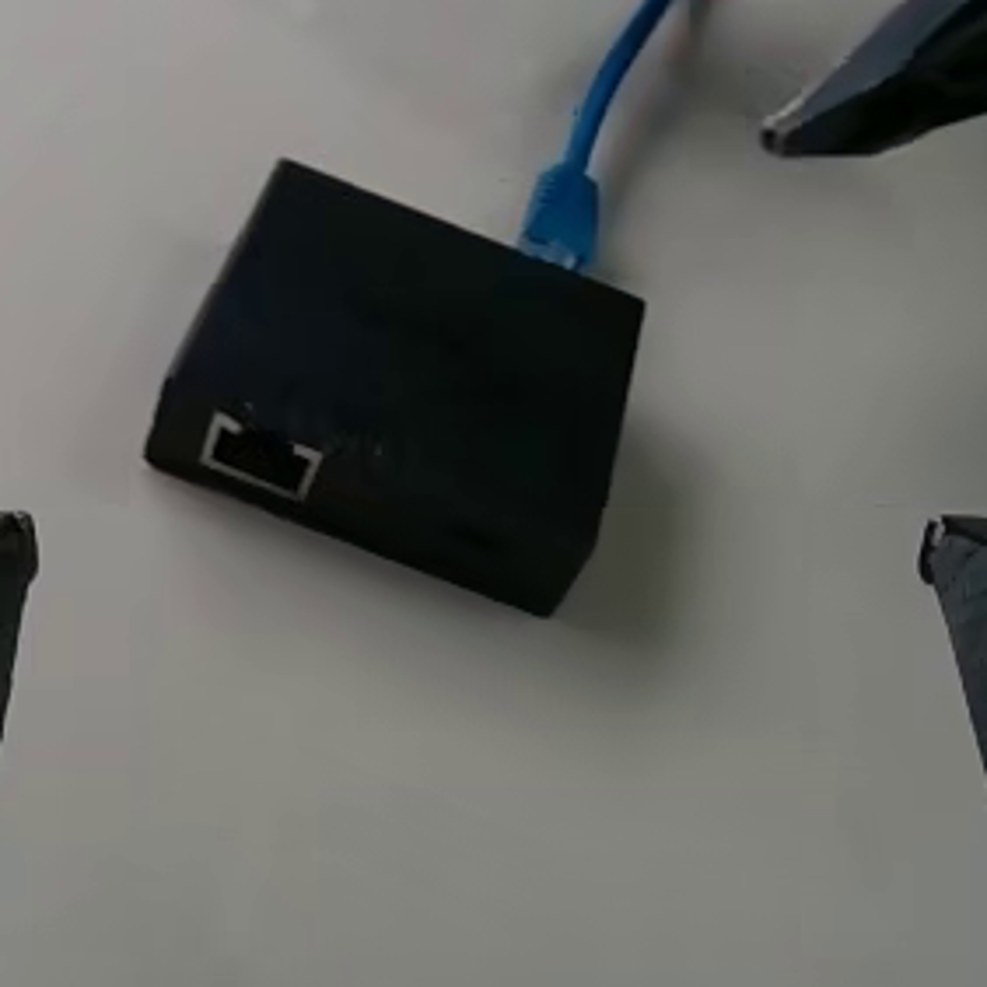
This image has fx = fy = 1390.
Q1. How far should the jaws open to grab the box at x=407, y=386 in m?
A1. Just about 0.057 m.

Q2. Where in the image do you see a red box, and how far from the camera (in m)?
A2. I can't answer that: there isn't a red box in the photo.

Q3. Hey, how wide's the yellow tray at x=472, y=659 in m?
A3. No yellow tray in view, so I can't say.

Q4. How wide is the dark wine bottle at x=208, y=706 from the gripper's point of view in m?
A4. I don't see a dark wine bottle.

